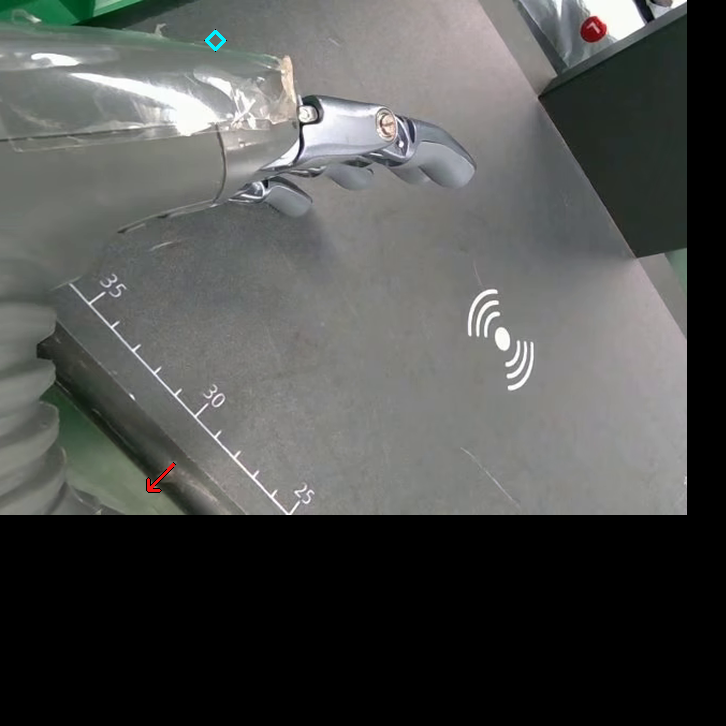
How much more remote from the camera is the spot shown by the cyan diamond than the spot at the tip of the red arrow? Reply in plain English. The spot shown by the cyan diamond sits deeper in the scene than the spot at the tip of the red arrow, by 0.041 m.
